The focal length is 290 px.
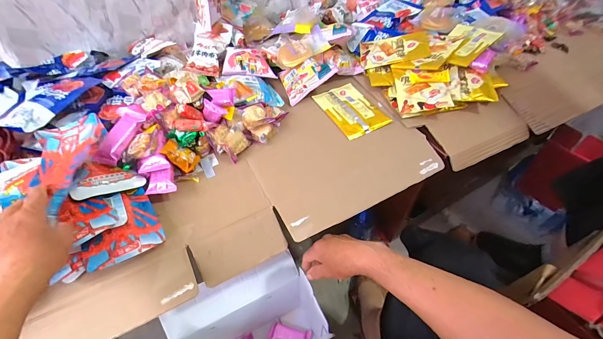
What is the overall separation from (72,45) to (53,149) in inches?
13.92

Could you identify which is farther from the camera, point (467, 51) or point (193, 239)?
point (467, 51)

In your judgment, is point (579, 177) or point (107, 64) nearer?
point (107, 64)

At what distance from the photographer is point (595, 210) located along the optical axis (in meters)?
0.810

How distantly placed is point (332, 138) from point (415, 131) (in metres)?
0.166

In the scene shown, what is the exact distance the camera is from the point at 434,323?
0.344m

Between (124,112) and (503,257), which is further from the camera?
(503,257)

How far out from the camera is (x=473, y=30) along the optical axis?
689 mm

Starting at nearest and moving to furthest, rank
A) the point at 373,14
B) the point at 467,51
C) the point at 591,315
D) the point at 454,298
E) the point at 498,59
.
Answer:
1. the point at 454,298
2. the point at 591,315
3. the point at 467,51
4. the point at 498,59
5. the point at 373,14

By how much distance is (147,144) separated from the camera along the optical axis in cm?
46.2

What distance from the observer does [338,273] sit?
427 mm

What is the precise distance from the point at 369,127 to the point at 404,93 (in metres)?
0.115

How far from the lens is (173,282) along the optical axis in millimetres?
416

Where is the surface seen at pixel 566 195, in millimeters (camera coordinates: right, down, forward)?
(752, 74, 837)

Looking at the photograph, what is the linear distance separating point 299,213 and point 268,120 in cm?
19.0

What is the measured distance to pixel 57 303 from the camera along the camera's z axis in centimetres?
38.2

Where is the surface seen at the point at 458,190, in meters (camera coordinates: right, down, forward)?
(0.554, 0.075, 1.041)

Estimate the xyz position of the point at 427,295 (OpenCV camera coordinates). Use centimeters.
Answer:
(15.0, 14.9, 35.1)

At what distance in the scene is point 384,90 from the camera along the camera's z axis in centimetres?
65.1

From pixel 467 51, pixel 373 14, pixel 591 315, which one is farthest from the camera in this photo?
pixel 373 14

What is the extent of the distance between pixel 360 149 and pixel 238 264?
300mm

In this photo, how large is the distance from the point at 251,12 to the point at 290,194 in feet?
1.585

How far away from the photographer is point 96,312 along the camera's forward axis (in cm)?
38.7
